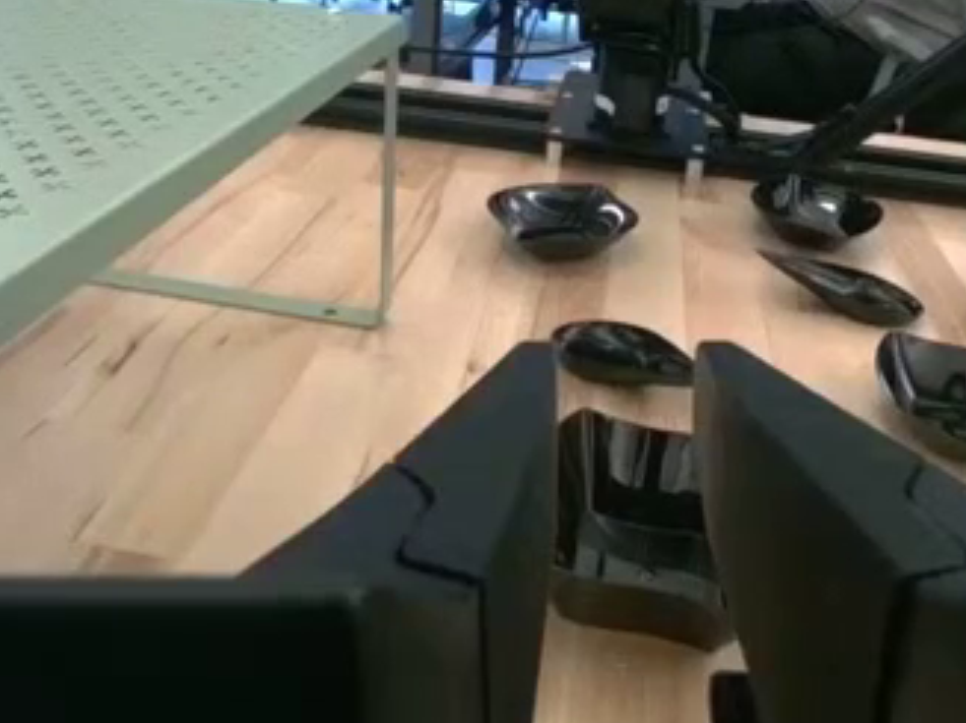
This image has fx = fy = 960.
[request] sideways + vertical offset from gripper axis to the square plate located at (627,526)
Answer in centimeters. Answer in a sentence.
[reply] It's 1.9 centimetres right and 16.6 centimetres down in the gripper's frame.
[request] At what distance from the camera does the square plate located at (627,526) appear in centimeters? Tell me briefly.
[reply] Close to 34.6 centimetres.
